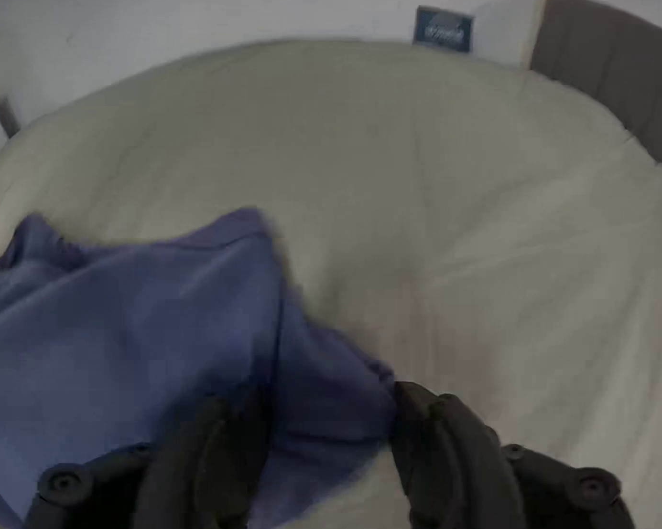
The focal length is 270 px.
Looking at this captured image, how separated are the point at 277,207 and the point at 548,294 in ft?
0.511

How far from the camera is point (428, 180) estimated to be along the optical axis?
0.525 feet

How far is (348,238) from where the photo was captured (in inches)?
5.31

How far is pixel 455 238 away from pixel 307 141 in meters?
0.129

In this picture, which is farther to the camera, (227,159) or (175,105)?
(175,105)

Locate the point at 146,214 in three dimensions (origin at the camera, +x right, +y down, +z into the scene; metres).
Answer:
(-0.124, -0.034, 0.153)

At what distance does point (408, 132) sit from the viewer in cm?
19.6

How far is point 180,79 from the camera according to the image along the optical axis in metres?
0.381

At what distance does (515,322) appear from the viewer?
106 millimetres

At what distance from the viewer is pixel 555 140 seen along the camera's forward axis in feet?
0.667

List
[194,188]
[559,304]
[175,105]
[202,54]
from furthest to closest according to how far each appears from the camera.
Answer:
1. [202,54]
2. [175,105]
3. [194,188]
4. [559,304]

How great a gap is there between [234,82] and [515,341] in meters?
0.420

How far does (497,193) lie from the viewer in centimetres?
15.3

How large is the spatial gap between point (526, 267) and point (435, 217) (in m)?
0.058

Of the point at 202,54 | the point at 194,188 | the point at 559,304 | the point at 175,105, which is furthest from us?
the point at 202,54

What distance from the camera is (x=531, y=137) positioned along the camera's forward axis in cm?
20.1

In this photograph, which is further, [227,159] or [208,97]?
[208,97]

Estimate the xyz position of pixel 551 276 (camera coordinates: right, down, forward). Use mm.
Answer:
(121, 6, 117)

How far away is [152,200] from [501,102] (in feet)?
1.260

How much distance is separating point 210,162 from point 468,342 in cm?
20.2

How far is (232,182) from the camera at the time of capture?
6.50 inches

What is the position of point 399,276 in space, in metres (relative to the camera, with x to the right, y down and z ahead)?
(0.031, 0.005, 0.122)

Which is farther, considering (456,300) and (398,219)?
(398,219)
